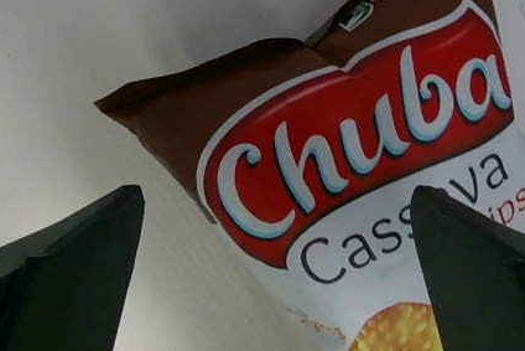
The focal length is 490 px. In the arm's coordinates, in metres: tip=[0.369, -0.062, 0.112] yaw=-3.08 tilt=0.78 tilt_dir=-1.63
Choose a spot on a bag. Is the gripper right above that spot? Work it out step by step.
Bag: pixel (303, 145)
Spot straight below the gripper: (266, 179)
Error right in the picture ≈ 0.013 m
Error up in the picture ≈ 0.012 m
Picture right, in the arm's axes = (cos(yaw), sin(yaw)) = (cos(-3.08), sin(-3.08)) = (-0.998, -0.062)
Picture up, in the arm's axes = (-sin(yaw), cos(yaw)) = (0.062, -0.998)
Move = error right * picture right + error up * picture up = 0.013 * (-0.998, -0.062) + 0.012 * (0.062, -0.998) = (-0.012, -0.013) m
New position = tip + move = (0.369, -0.062) + (-0.012, -0.013) = (0.357, -0.075) m
Distance to move = sqrt((-0.012)^2 + (-0.013)^2) = 0.018 m
Lined up (within 0.02 m)? 0.018 < 0.02, so yes
